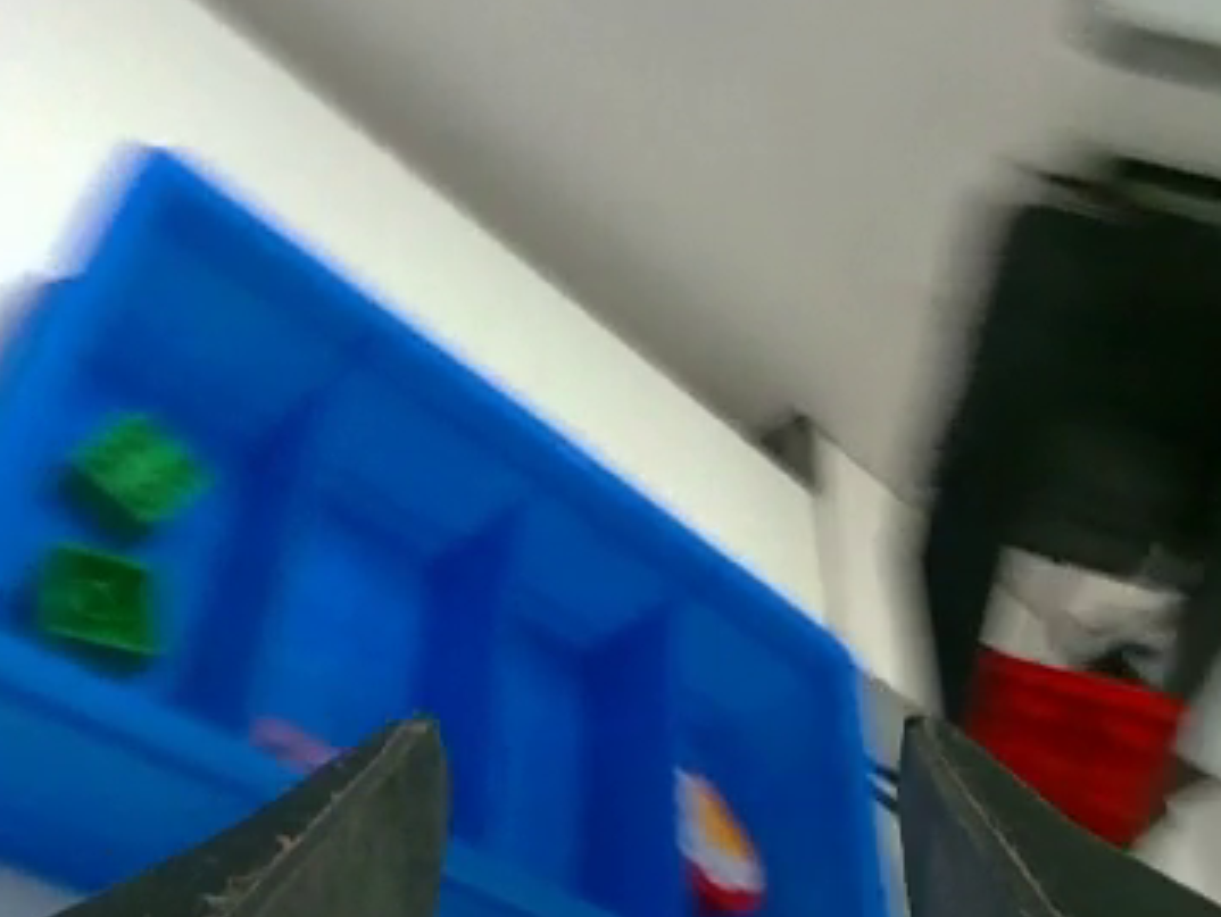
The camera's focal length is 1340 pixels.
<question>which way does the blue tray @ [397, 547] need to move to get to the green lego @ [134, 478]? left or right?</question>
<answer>left</answer>
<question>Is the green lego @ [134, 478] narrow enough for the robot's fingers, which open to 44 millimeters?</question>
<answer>yes</answer>
